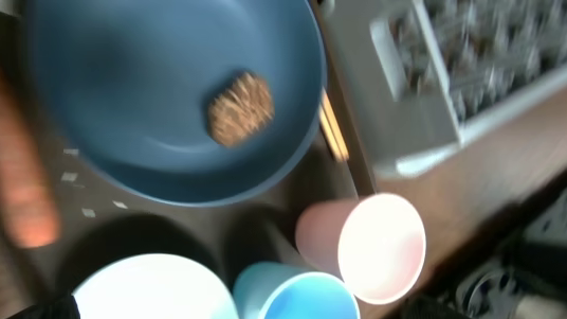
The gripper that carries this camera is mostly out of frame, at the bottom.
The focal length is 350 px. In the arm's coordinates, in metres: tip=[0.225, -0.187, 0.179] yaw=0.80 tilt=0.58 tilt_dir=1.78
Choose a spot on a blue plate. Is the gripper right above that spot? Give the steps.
Blue plate: pixel (136, 59)
Spot straight below the gripper: (160, 237)
Error right in the picture ≈ -0.020 m
Error up in the picture ≈ 0.138 m
Picture right, in the arm's axes = (cos(yaw), sin(yaw)) = (cos(0.80), sin(0.80)) = (0.697, 0.717)
Picture up, in the arm's axes = (-sin(yaw), cos(yaw)) = (-0.717, 0.697)
Move = error right × picture right + error up × picture up = -0.020 × (0.697, 0.717) + 0.138 × (-0.717, 0.697) = (-0.113, 0.082) m
New position = tip + move = (0.225, -0.187) + (-0.113, 0.082) = (0.112, -0.105) m
Distance to move = √((-0.113)² + 0.082²) = 0.140 m
Lined up (within 0.02 m)? 0.140 ≥ 0.02, so no
